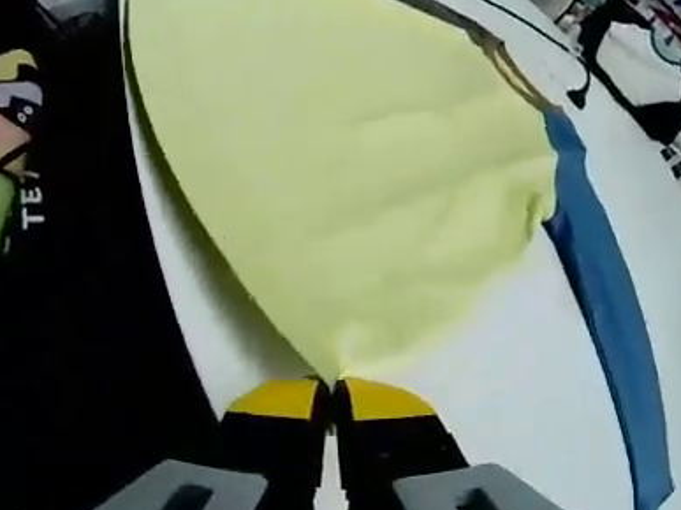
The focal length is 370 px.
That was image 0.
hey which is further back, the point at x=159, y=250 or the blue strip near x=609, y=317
The blue strip near x=609, y=317 sits farther back.
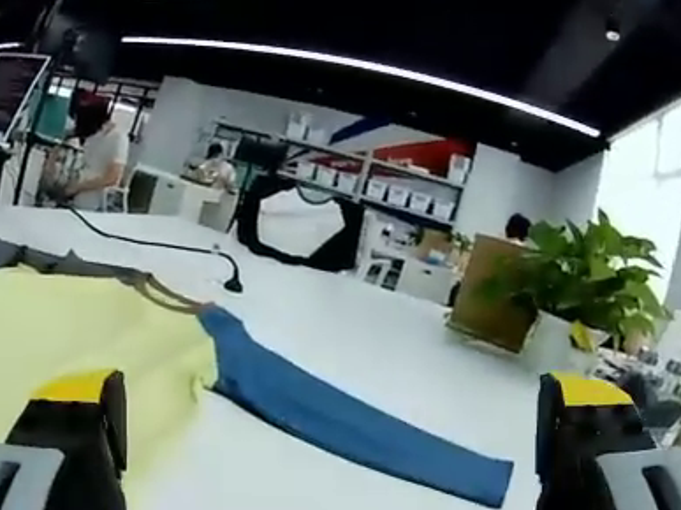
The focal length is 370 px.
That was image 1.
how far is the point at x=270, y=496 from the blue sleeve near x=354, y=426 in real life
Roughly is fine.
approx 0.14 m
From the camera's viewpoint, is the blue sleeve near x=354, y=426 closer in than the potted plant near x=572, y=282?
yes
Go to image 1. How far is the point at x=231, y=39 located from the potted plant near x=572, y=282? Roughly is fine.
They're about 4.86 m apart.
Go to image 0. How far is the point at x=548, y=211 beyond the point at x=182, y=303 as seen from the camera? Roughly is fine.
About 0.12 m.
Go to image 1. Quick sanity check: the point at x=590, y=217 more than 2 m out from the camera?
yes
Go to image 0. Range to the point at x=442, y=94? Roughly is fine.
Approximately 0.28 m.
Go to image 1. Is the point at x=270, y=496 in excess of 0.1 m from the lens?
yes
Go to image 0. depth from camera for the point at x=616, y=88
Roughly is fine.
Roughly 0.75 m from the viewpoint.
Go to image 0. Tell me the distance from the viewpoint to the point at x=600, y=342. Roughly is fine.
Roughly 0.22 m from the viewpoint.
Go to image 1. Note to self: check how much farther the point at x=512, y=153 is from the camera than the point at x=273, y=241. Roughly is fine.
Roughly 3.70 m farther from the camera.
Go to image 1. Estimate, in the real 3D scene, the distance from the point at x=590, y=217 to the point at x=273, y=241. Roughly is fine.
I get 3.84 m.
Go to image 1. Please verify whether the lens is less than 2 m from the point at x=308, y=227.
yes
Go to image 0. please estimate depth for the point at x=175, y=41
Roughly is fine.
It's about 0.19 m away.
